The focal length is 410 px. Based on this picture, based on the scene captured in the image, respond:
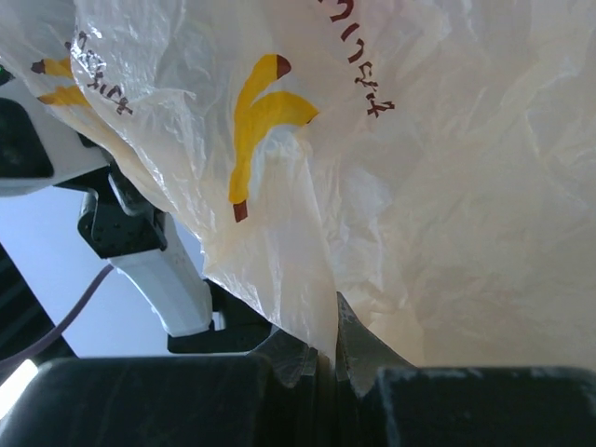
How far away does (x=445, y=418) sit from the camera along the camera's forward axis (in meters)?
0.03

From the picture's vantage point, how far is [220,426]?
0.03 m

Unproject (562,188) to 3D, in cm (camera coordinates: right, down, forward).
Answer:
(17.0, -2.3, 24.5)

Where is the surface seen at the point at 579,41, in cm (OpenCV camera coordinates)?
(17.5, -11.4, 23.7)

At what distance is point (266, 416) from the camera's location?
0.119 feet

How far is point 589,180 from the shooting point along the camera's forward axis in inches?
9.48

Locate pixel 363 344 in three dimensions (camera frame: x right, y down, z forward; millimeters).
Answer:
(15, 28, 93)

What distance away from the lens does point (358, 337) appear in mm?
99

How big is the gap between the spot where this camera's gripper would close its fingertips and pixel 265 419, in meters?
0.11

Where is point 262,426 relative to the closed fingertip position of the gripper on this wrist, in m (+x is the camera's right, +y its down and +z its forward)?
(-0.014, -0.011, -0.113)

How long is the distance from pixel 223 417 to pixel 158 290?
0.41 metres

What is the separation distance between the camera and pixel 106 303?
0.95 meters

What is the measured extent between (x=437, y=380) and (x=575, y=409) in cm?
1.1

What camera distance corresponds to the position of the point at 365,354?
0.284 ft

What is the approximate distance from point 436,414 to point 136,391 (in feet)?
0.08

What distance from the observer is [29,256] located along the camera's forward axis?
0.95 meters

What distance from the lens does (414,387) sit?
33mm
